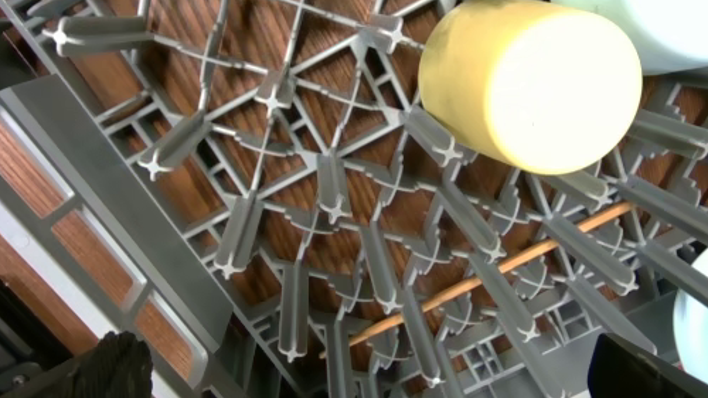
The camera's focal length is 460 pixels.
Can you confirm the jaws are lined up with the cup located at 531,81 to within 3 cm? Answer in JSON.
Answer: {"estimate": false}
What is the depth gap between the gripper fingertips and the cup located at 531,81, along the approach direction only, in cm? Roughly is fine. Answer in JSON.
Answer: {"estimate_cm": 9}
